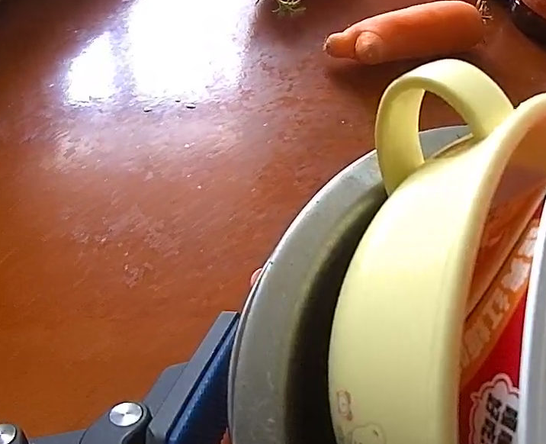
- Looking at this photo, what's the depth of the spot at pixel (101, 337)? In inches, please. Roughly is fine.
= 6
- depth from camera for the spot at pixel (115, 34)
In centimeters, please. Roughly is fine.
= 24
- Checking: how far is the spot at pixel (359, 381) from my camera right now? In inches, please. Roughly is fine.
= 3
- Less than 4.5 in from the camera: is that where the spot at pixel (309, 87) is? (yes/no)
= no
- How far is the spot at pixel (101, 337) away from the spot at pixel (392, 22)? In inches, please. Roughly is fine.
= 8
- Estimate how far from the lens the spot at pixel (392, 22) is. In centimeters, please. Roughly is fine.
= 22
